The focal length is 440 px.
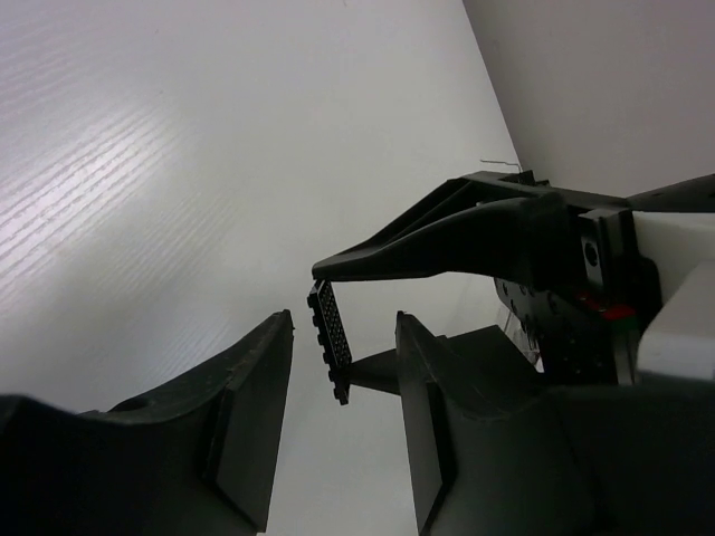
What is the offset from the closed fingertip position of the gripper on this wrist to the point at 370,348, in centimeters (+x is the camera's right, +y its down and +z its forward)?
(1.5, 5.6, 26.0)

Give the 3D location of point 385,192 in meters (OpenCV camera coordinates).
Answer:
(0.024, -0.077, 0.443)

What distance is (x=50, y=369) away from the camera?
0.216 m

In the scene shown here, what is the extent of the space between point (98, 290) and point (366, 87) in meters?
0.310

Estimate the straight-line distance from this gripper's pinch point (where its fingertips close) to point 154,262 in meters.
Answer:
0.162

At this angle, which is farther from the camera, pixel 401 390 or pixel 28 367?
pixel 28 367

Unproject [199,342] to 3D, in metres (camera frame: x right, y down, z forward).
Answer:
(-0.103, 0.047, 0.278)

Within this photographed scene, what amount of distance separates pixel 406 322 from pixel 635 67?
0.720 meters

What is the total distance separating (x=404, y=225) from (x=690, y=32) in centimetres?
65.5

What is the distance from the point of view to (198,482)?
2.60 inches

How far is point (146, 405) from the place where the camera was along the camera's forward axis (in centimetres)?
7.2

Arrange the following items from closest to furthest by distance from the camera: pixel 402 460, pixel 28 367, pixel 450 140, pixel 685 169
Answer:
pixel 28 367 → pixel 402 460 → pixel 450 140 → pixel 685 169

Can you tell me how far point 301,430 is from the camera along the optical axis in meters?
0.338

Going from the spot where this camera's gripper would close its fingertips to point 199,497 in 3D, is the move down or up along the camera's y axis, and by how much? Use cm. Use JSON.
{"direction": "down", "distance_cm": 1.7}

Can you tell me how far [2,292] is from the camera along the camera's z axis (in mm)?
203

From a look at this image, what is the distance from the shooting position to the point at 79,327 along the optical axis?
227 mm

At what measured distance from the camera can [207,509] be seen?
71 millimetres

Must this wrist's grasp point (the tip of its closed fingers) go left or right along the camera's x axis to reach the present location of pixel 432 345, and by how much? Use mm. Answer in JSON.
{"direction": "right", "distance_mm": 24}

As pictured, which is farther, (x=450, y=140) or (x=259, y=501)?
(x=450, y=140)

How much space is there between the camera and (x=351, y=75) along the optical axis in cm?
41.1

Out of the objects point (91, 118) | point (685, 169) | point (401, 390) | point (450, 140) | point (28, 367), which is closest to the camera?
point (401, 390)

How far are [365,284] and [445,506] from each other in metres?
0.338

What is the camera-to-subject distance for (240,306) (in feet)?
0.996

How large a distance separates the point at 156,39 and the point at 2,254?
15.5cm

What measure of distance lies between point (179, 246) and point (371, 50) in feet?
0.958

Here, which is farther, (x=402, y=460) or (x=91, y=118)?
(x=402, y=460)

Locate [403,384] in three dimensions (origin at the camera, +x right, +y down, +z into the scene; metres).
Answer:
(0.012, 0.033, 0.125)
